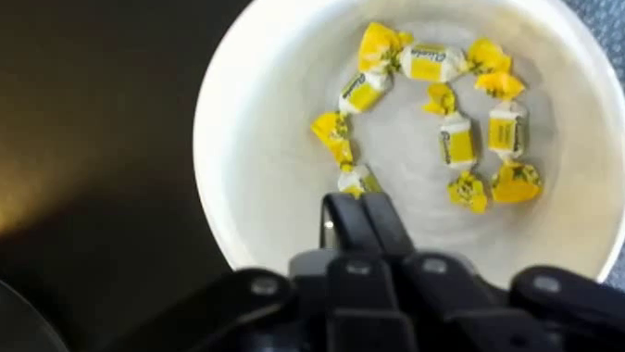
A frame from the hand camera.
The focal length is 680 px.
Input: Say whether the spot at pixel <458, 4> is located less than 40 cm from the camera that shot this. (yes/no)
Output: Yes
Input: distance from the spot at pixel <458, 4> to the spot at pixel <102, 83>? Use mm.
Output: I get 220 mm.
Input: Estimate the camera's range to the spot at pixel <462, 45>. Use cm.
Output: 29.1 cm from the camera.
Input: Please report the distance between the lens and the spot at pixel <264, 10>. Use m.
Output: It's about 0.254 m away.
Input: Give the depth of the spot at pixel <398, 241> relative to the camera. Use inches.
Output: I'd say 5.7 in.
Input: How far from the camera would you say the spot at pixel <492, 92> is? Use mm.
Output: Close to 288 mm.
